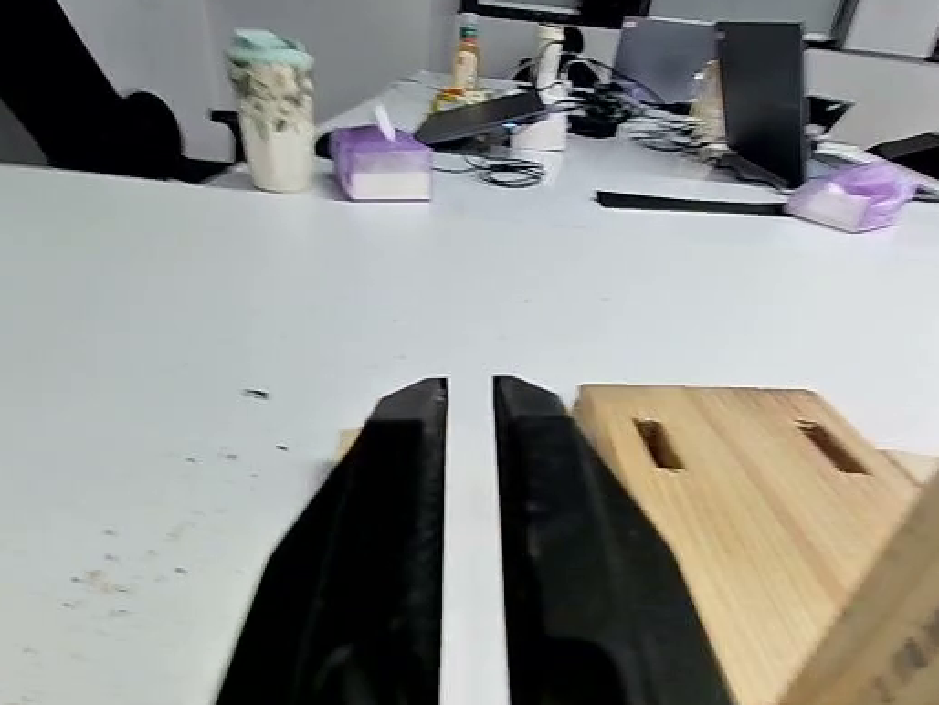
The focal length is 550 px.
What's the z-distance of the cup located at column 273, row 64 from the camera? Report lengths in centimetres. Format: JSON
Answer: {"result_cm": 55.1}
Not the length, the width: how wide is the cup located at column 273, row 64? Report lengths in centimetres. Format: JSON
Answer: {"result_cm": 7.4}
